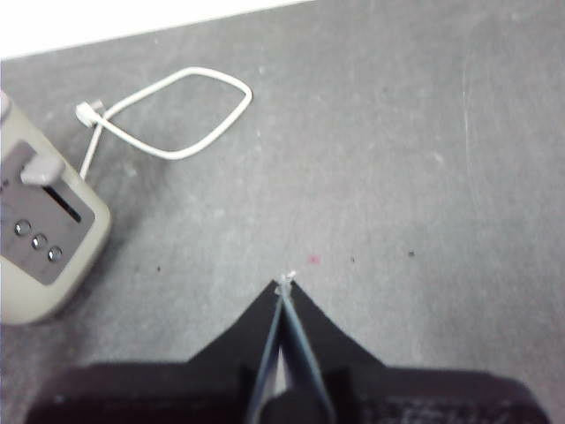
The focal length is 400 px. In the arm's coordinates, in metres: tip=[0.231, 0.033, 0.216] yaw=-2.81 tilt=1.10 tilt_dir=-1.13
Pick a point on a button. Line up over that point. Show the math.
Button: pixel (40, 240)
Where the gripper would land: below the picture
Gap right in the picture ≈ -0.241 m
Gap up in the picture ≈ 0.136 m
Picture right, in the arm's axes = (cos(yaw), sin(yaw)) = (cos(-2.81), sin(-2.81)) = (-0.946, -0.326)
Picture up, in the arm's axes = (-sin(yaw), cos(yaw)) = (0.326, -0.946)
Move = gap right × picture right + gap up × picture up = -0.241 × (-0.946, -0.326) + 0.136 × (0.326, -0.946) = (0.272, -0.050) m
Goal = tip + move = (0.231, 0.033) + (0.272, -0.050) = (0.503, -0.017) m
Length of the move = √(0.272² + (-0.050)²) = 0.277 m
Already lined up (within 0.02 m)? 0.277 ≥ 0.02, so no
